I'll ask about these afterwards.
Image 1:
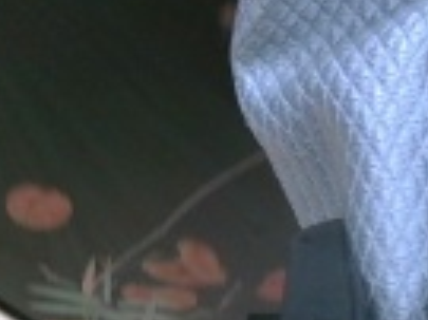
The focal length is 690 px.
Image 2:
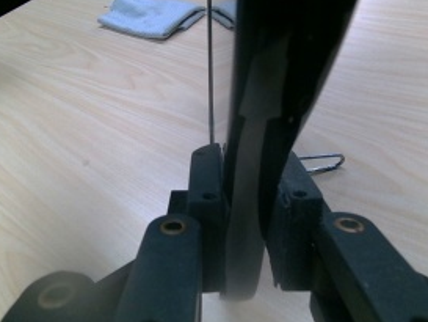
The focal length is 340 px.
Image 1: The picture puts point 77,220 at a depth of 169 millimeters.
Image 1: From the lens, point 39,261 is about 185 millimeters away.
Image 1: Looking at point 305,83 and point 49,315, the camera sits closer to point 305,83.
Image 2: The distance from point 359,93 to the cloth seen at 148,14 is 269 millimeters.
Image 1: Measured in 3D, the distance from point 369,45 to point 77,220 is 101 millimeters.
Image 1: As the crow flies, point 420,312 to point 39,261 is 127 millimeters.
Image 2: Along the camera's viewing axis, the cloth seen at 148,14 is 404 millimeters out.
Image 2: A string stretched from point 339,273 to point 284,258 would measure 17 millimeters.
